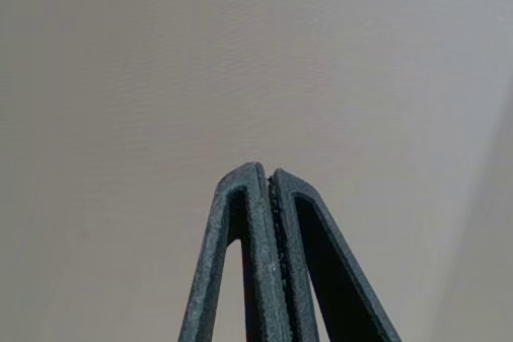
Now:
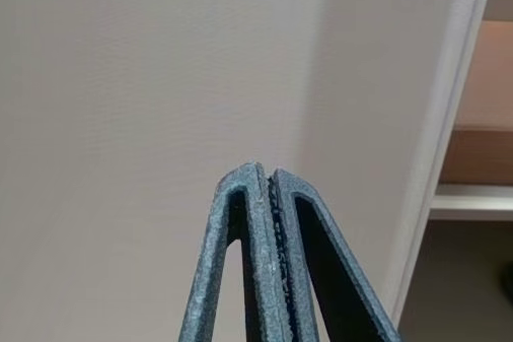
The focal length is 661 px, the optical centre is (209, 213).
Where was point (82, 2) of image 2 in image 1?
[296, 12]
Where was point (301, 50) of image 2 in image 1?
[507, 62]
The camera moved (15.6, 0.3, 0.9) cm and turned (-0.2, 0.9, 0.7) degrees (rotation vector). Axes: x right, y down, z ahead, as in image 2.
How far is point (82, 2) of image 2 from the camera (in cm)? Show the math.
In image 1: (296, 12)
Lens distortion: small
With the camera's turn undone = (296, 12) rotated by (0.2, -0.9, -0.7) degrees = (283, 9)
Shift in x = 283 - 82 = 201 px
Pixels from centre = 283 - 209 = 74 px
Depth = (focal length * move right - pixels from centre * move ahead) / shift = (661 * 15.6 - 74 * 0.9) / 201 = (10311.6 - 66.6) / 201 = 10245 / 201 = 51.0 cm
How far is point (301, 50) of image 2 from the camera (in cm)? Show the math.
In image 1: (507, 62)
Lens distortion: small
With the camera's turn undone = (507, 62) rotated by (0.2, -0.9, -0.7) degrees = (493, 57)
Shift in x = 493 - 301 = 192 px
Pixels from centre = 493 - 209 = 284 px
Depth = (focal length * move right - pixels from centre * move ahead) / shift = (661 * 15.6 - 284 * 0.9) / 192 = (10311.6 - 255.6) / 192 = 10056 / 192 = 52.4 cm
